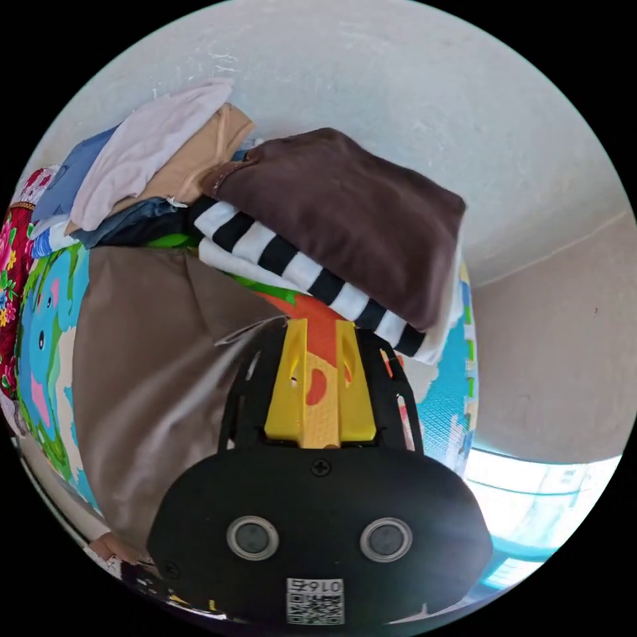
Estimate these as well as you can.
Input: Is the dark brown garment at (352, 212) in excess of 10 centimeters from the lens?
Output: yes
